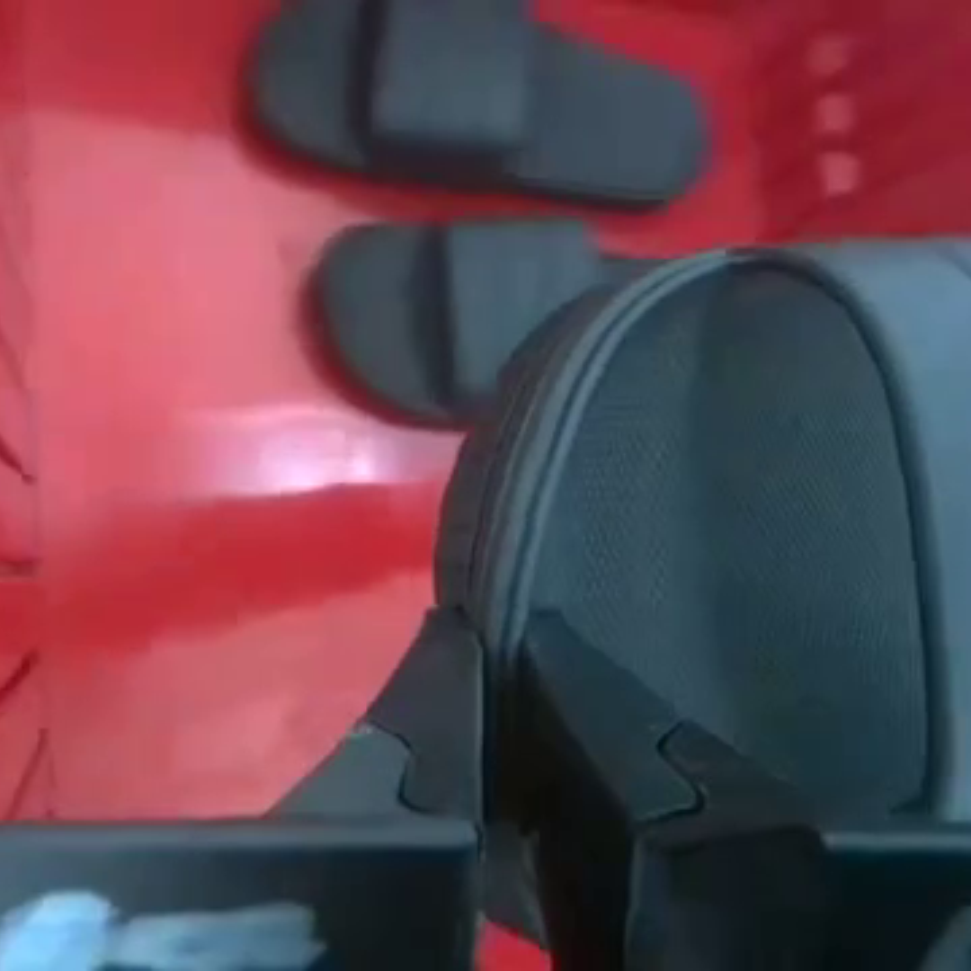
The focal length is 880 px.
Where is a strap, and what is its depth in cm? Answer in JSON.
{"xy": [449, 93], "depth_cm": 39.6}
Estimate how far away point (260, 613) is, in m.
0.399
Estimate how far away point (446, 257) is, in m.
0.393
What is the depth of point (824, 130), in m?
0.463
